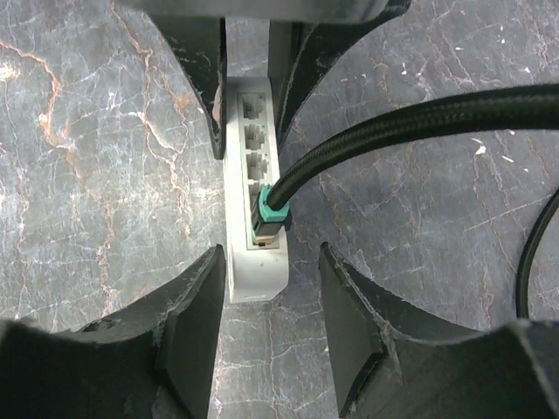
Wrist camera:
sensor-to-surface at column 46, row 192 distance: 9.3 in
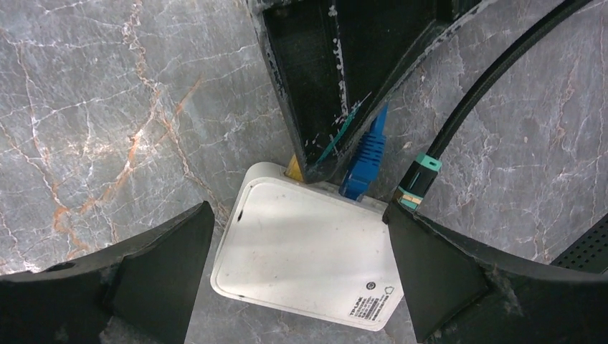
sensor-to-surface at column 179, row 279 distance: 4.3 in
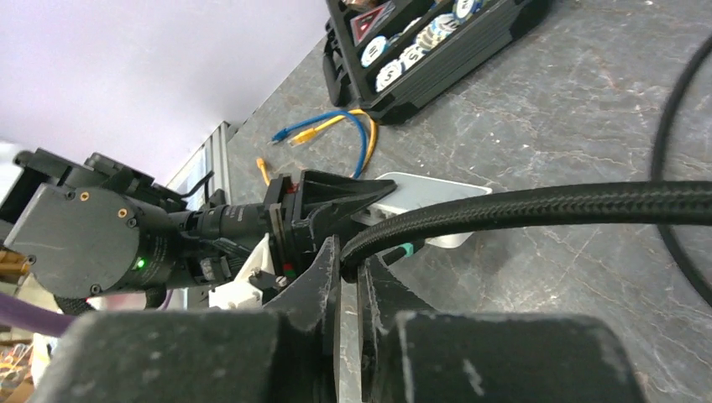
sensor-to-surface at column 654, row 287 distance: 8.5 in
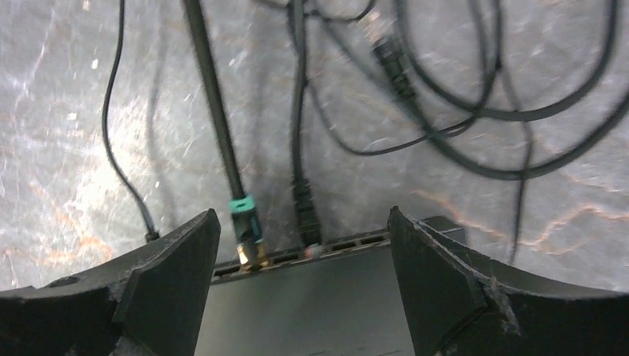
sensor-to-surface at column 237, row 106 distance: 6.6 in
